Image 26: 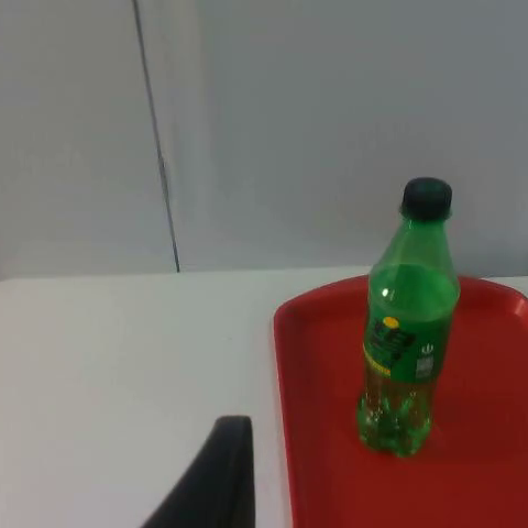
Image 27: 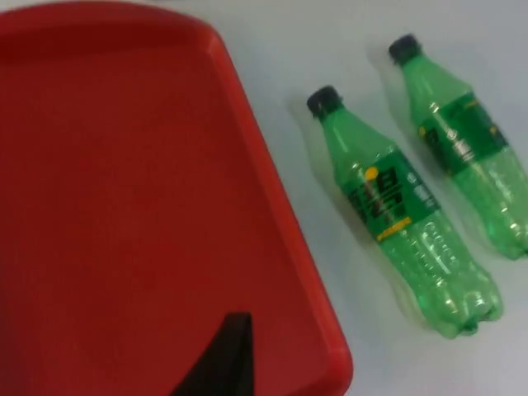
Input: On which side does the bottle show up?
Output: right
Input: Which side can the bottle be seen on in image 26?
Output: right
